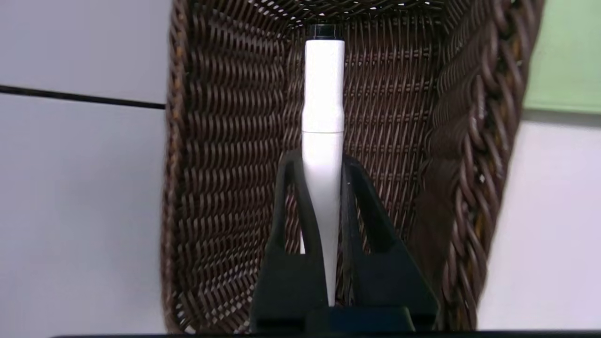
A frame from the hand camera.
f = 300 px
In camera coordinates, the spot at x=459, y=88 has a depth of 144 mm.
The camera depth at the pen at x=323, y=93 is 112 mm.
In the real scene, the spot at x=459, y=88 and the pen at x=323, y=93 are separated by 76 mm, point to point.
The estimated depth of the spot at x=152, y=41 from the camera is 198 mm.
The vector from the spot at x=595, y=123 to the spot at x=476, y=34 has a length of 102 mm.
